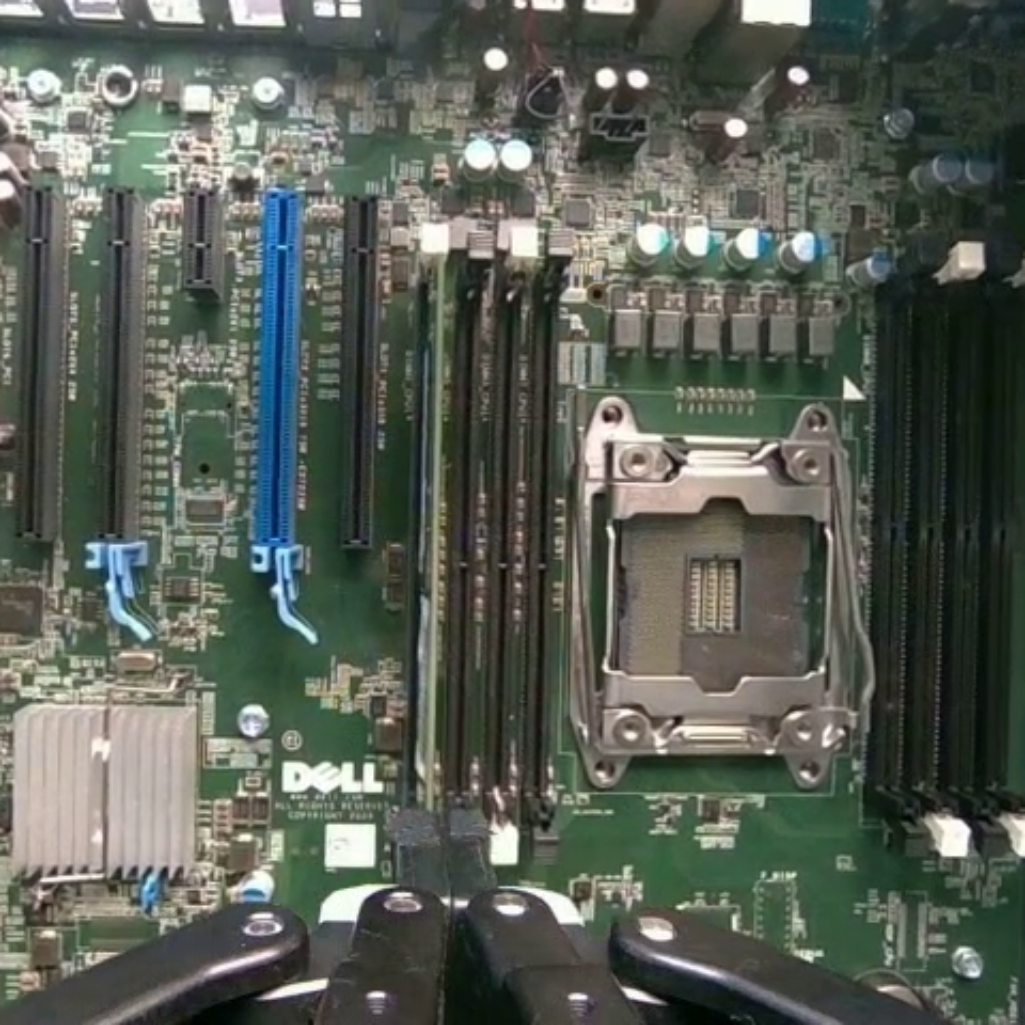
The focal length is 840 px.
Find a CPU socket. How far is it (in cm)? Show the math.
Pixel: (714, 607)
Edge pixels: (716, 438), (716, 754)
Size in pixels = 754 − 438 = 316 px
Physical size ≈ 8.4 cm
Distance = focal length × physical size / size in pixels = 840 × 8.4 / 316 = 22.3 cm
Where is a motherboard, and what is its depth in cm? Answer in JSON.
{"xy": [468, 421], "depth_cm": 22.3}
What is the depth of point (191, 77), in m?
0.22
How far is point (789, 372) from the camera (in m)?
0.23
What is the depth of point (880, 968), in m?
0.23
